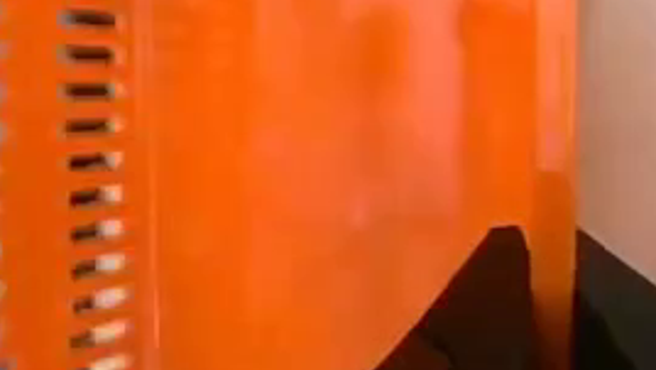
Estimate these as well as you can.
(1) Where along the depth axis is pixel (x=644, y=366), counting from the camera?
Solution: 6.4 centimetres
(2) Where along the depth axis is pixel (x=223, y=314), counting from the camera?
Solution: 18.8 centimetres
(3) Where along the depth axis is pixel (x=417, y=189), counting from the camera?
Solution: 16.4 centimetres
(4) Where along the depth axis is pixel (x=476, y=8), counting from the camera?
Solution: 15.4 centimetres
(5) Where along the depth axis is pixel (x=101, y=135), counting from the camera?
Solution: 18.6 centimetres
(6) Where along the depth axis is pixel (x=211, y=322), counting from the camera?
Solution: 18.9 centimetres
(7) Tell me the distance between pixel (x=476, y=8) and pixel (x=644, y=366).
Solution: 10.3 centimetres
(8) what is distance between pixel (x=101, y=135) and pixel (x=417, y=189)
Solution: 7.3 centimetres
